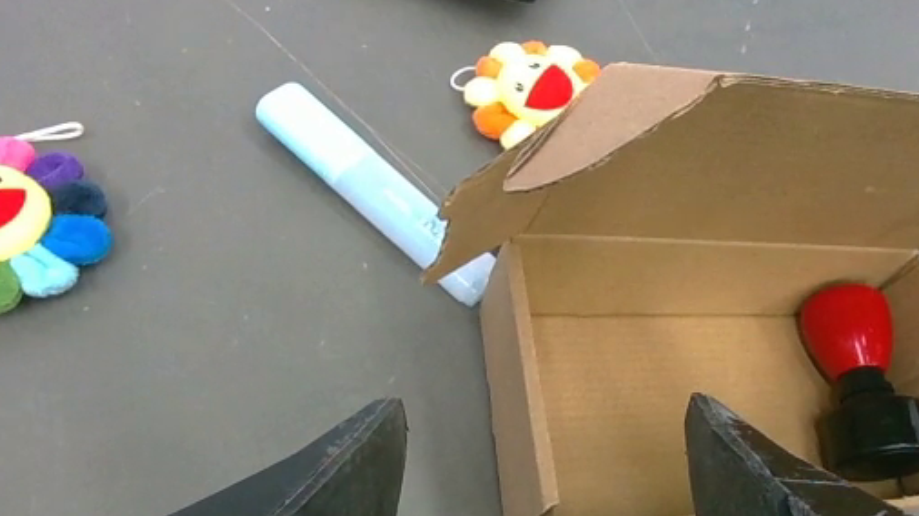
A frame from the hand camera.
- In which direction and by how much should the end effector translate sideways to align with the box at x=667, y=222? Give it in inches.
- right 1.6 inches
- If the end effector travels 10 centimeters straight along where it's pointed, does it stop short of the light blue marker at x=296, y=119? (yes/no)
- yes
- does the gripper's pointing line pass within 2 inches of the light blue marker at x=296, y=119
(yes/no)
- no
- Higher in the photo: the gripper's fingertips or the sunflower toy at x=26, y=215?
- the sunflower toy at x=26, y=215
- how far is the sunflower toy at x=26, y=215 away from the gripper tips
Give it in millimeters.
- 196 millimeters
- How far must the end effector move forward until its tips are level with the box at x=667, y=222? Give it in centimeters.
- 9.7 centimeters
